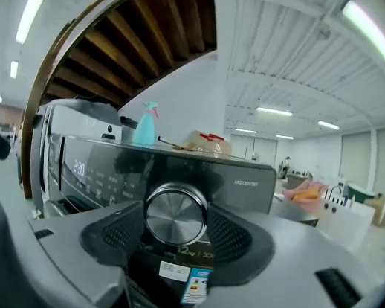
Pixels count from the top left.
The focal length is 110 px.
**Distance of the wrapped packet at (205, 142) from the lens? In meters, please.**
About 0.951 meters

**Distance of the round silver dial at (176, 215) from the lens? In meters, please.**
About 0.093 meters

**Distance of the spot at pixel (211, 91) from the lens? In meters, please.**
About 1.650 meters

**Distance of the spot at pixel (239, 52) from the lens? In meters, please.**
About 1.540 meters

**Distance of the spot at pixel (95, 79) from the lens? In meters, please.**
About 0.987 meters

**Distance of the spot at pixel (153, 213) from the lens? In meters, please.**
About 0.094 meters

